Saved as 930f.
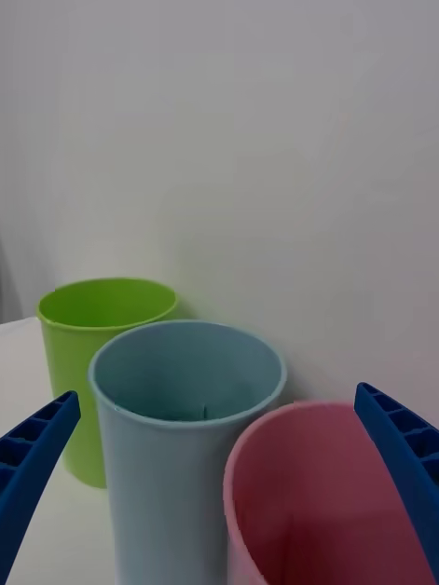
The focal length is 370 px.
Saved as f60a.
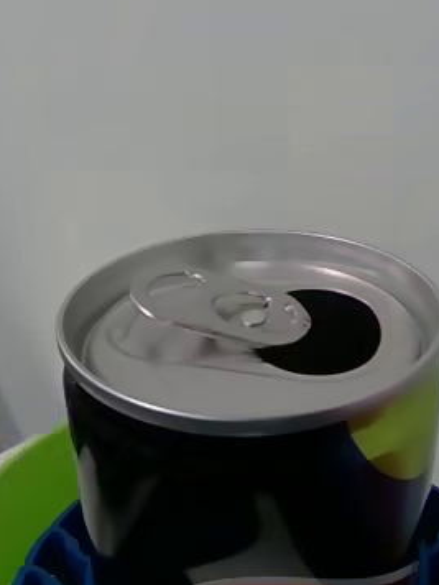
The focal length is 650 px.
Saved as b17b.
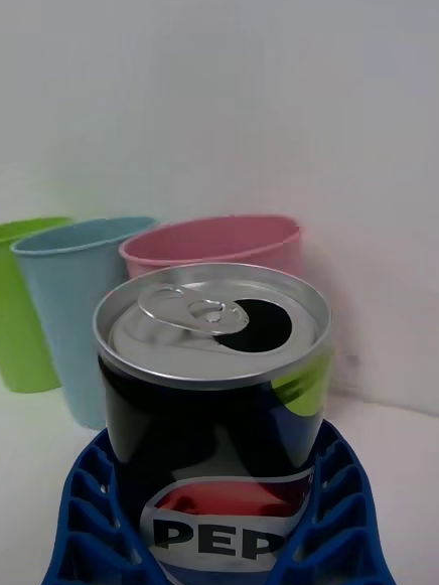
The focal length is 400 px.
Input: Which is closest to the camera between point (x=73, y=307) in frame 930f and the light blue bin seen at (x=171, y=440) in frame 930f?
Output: The light blue bin seen at (x=171, y=440) in frame 930f.
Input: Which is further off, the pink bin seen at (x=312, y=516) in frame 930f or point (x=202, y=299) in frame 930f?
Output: Point (x=202, y=299) in frame 930f, by depth.
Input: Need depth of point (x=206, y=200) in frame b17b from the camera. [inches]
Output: Looks like 18.5 inches.
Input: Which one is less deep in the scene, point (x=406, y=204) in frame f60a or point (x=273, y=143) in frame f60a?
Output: Point (x=406, y=204) in frame f60a is closest.
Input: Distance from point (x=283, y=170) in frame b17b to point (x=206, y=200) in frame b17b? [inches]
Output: Best guess: 4.1 inches.
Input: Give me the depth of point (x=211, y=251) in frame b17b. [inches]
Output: Estimated at 17.1 inches.
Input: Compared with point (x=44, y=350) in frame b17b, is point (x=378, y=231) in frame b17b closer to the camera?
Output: yes
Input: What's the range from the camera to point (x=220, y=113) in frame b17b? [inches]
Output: That's 16.6 inches.
